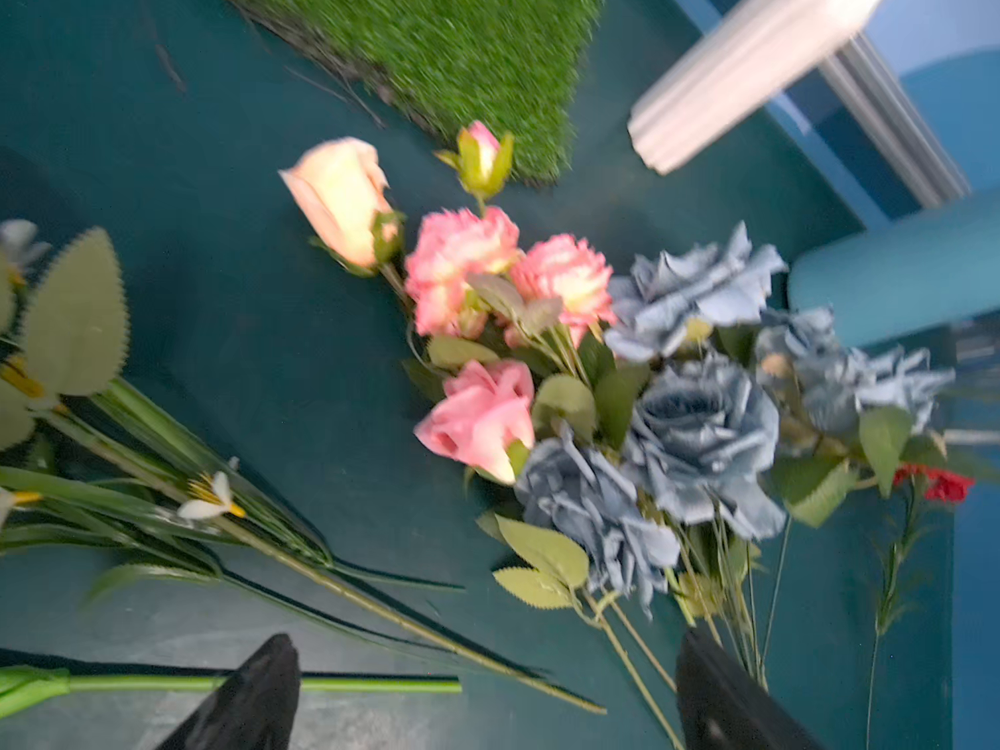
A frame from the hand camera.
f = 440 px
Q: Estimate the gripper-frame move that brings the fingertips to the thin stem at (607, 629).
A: Move 7.6 centimeters right, 16.4 centimeters down and 12.1 centimeters forward.
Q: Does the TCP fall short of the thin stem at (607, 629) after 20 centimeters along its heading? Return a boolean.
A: False
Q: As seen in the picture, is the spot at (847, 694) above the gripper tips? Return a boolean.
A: False.
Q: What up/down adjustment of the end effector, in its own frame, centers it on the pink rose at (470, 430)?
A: Move the gripper 2.3 centimeters down.
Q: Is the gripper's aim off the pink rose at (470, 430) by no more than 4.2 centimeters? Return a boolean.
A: True
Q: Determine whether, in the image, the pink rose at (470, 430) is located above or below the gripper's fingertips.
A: The pink rose at (470, 430) appears above the gripper's fingertips in the image.
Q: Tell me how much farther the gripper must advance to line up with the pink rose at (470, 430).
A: 11.3 centimeters.
